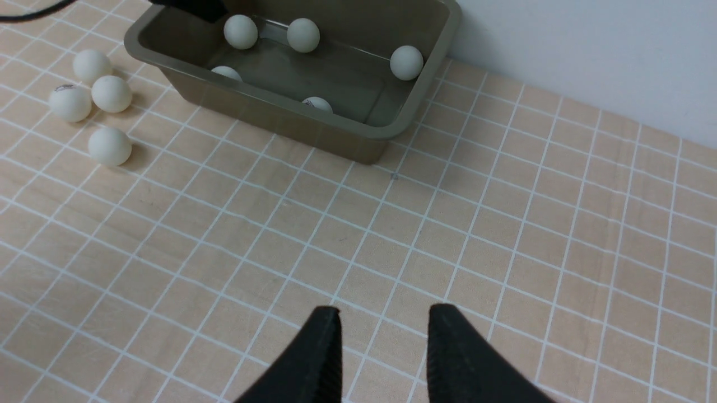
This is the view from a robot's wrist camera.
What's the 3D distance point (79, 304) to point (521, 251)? 0.42 m
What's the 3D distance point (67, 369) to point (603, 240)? 0.52 m
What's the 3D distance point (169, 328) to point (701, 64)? 0.59 m
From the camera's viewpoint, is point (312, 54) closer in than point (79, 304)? nope
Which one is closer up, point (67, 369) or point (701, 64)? point (67, 369)
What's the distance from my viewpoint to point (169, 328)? 0.46 m
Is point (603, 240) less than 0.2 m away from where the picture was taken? nope
